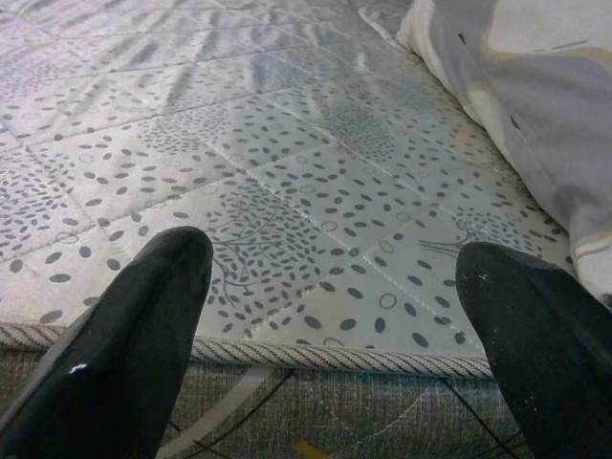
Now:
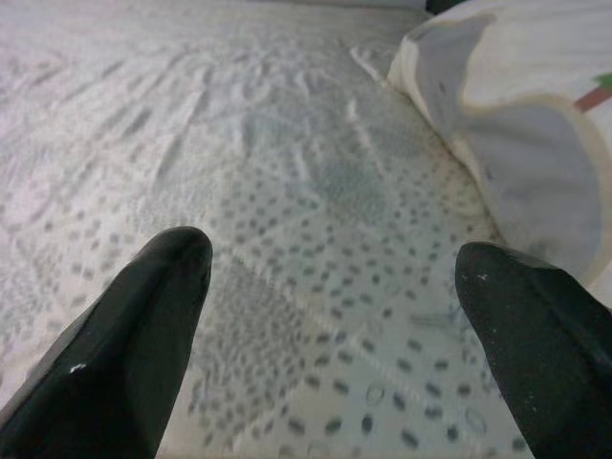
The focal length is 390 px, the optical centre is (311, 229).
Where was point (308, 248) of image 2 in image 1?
[321, 176]
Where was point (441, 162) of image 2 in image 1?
[449, 115]
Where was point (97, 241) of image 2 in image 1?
[109, 154]
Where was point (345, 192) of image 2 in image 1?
[356, 132]
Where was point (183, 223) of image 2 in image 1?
[195, 144]
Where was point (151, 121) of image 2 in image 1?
[158, 53]
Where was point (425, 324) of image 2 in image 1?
[434, 249]
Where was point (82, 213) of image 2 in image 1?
[92, 129]
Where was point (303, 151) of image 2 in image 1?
[314, 93]
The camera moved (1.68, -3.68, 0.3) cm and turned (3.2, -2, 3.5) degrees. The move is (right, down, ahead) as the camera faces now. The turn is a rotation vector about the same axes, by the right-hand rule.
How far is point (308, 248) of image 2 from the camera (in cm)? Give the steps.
Same point in image 1: (321, 176)
Lens distortion: small
Without the rotation = (321, 176) rotated by (-3.2, 2, -3.5) degrees = (332, 197)
Disparity in y = 197 - 248 = -51 px
Pixels from centre = 197 - 229 = -32 px
Depth = (focal length * move down - pixels from centre * move ahead) / disparity = (390 * (-3.68) - (-32) * 0.3) / (-51) = (-1435.2 - (-9.6)) / (-51) = -1425.6 / (-51) = 28.0 cm
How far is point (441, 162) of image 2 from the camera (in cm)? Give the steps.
Same point in image 1: (449, 115)
Lens distortion: small
Without the rotation = (449, 115) rotated by (-3.2, 2, -3.5) degrees = (456, 128)
Disparity in y = 128 - 162 = -34 px
Pixels from centre = 128 - 229 = -101 px
Depth = (focal length * move down - pixels from centre * move ahead) / disparity = (390 * (-3.68) - (-101) * 0.3) / (-34) = (-1435.2 - (-30.3)) / (-34) = -1404.9 / (-34) = 41.3 cm
